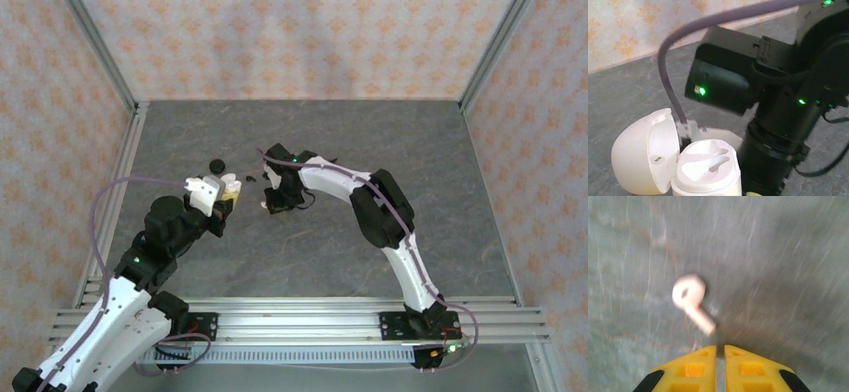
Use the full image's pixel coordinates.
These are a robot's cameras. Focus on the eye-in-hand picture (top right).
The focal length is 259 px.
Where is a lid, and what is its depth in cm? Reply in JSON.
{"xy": [641, 152], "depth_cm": 6.8}
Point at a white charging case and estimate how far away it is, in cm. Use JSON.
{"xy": [703, 187], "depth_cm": 6.8}
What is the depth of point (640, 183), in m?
0.070
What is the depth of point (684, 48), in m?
0.667
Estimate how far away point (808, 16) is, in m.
0.185
